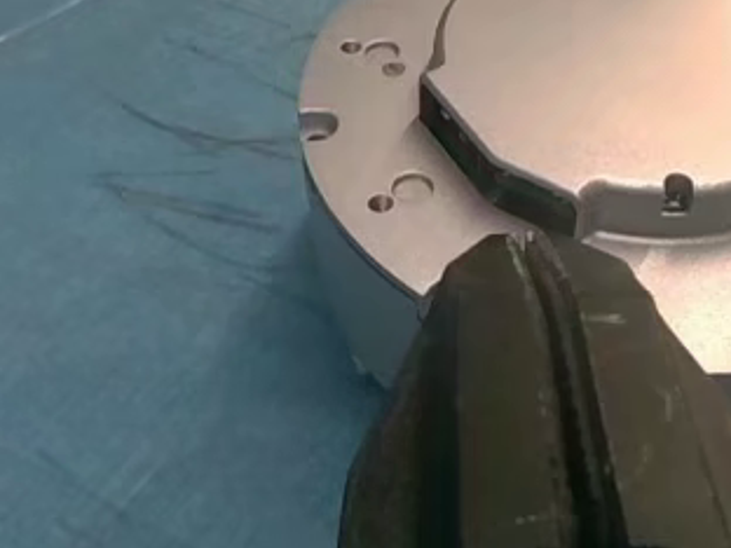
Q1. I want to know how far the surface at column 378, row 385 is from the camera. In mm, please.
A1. The camera is 139 millimetres from the surface at column 378, row 385.

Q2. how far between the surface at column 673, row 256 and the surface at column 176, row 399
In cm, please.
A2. About 7.3 centimetres.

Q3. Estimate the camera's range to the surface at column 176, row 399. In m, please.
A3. Approximately 0.138 metres.

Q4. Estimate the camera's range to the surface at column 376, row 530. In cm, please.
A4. Roughly 6.4 centimetres from the viewpoint.

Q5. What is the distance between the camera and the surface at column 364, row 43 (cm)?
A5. About 13.1 centimetres from the camera.

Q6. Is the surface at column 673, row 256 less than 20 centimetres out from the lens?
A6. yes

